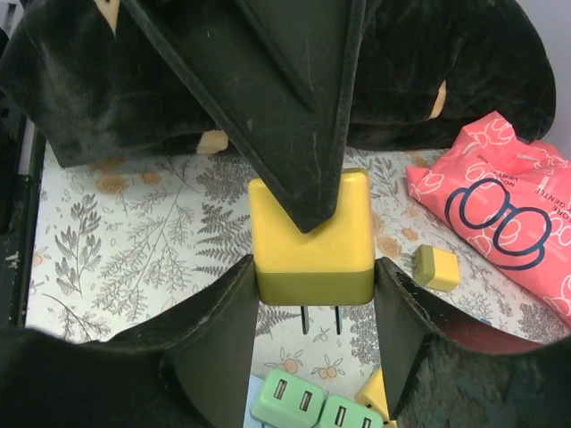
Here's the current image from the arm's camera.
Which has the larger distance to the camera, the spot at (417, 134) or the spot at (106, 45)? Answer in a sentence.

As for the spot at (417, 134) and the spot at (106, 45), the farther away is the spot at (417, 134).

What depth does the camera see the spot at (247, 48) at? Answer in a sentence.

The camera is separated from the spot at (247, 48) by 0.107 m.

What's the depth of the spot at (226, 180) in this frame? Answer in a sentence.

From where the picture was taken, the spot at (226, 180) is about 0.449 m away.

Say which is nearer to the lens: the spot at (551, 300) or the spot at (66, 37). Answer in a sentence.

Of the spot at (551, 300) and the spot at (66, 37), nearest the camera position is the spot at (66, 37).

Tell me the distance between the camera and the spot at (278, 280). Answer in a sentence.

In this image, the depth of the spot at (278, 280) is roughly 0.130 m.

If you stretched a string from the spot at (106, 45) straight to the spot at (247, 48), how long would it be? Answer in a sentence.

The segment joining the spot at (106, 45) and the spot at (247, 48) has a length of 0.258 m.

